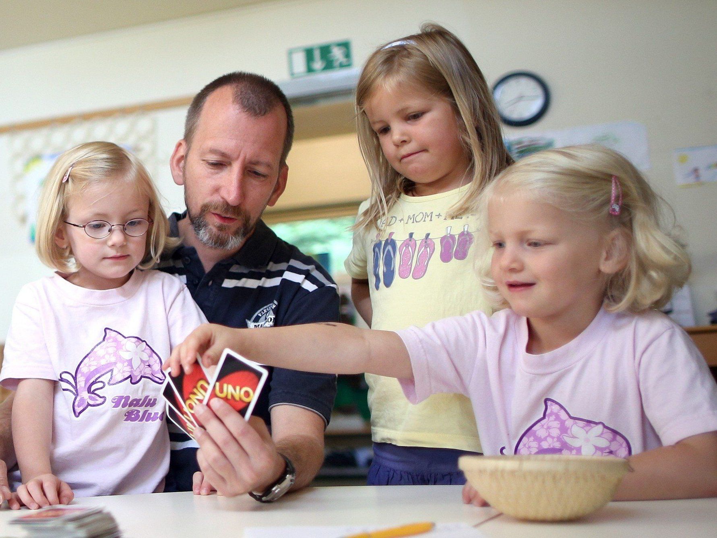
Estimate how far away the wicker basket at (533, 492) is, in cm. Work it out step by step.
Edges: (460, 468), (628, 468)
Physical span: about 20.8 cm
Span in pixels = 628 - 460 = 168 px
Focal length: about 660 px
Distance from the camera = focal length * physical span / span in pixels = 660 * 20.8 / 168 = 81.7 cm
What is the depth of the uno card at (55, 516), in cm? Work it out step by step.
Edges: (16, 516), (96, 513)
Physical span: about 10.2 cm
Span in pixels = sqrt((96 - 16)^2 + (516 - 513)^2) = 80 px
Distance from the camera = focal length * physical span / span in pixels = 660 * 10.2 / 80 = 84.1 cm
